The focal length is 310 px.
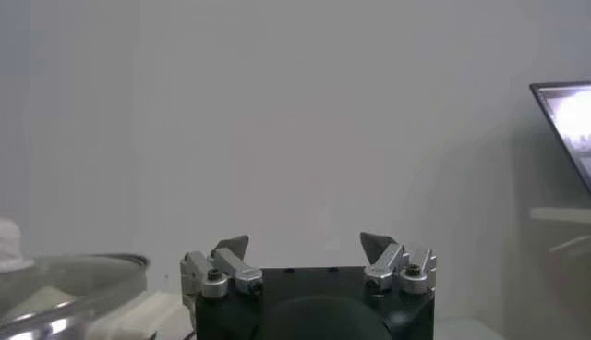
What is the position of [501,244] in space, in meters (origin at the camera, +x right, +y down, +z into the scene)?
(0.404, 0.136, 0.596)

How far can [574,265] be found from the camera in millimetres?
598

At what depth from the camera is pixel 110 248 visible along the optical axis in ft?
1.930

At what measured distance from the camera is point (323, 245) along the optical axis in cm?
58.9

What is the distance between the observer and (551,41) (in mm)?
625

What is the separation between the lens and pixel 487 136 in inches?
23.88

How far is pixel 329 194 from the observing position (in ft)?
1.944

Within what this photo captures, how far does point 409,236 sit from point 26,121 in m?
0.785

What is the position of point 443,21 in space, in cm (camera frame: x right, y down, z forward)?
(29.6, -31.1, 61.0)

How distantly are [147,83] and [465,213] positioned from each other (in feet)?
2.230

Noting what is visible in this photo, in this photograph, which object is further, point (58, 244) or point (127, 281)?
point (58, 244)

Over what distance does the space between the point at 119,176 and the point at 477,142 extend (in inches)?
27.96

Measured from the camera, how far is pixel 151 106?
597 mm

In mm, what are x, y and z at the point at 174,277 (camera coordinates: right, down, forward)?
(-237, 197, 586)

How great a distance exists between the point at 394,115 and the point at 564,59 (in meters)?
0.384

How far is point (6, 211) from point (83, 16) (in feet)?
1.370

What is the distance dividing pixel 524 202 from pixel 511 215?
0.038m

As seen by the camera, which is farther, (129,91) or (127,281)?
(129,91)

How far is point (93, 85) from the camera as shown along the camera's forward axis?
598 mm

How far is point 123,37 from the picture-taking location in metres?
0.603
